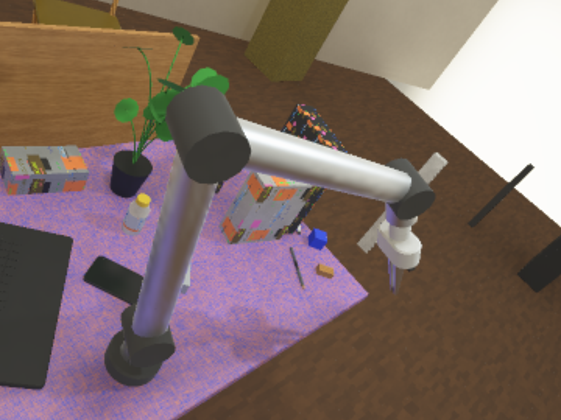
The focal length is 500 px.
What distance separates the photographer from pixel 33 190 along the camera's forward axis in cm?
106.5

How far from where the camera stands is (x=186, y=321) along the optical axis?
1036 mm

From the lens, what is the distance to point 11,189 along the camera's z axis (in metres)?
1.03

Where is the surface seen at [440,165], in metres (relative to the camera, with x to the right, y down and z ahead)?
(0.835, -0.234, 2.689)

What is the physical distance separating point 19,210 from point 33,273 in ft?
0.57

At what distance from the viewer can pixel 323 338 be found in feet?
7.93

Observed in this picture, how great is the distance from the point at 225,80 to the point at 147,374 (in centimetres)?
59.1

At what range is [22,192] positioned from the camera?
1.05 meters

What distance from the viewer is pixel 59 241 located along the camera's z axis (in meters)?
1.00

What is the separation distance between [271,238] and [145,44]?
0.71m

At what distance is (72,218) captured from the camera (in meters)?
1.08

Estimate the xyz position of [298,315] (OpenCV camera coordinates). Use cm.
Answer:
(4.1, 25.0, 120.6)

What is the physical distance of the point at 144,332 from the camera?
2.647ft
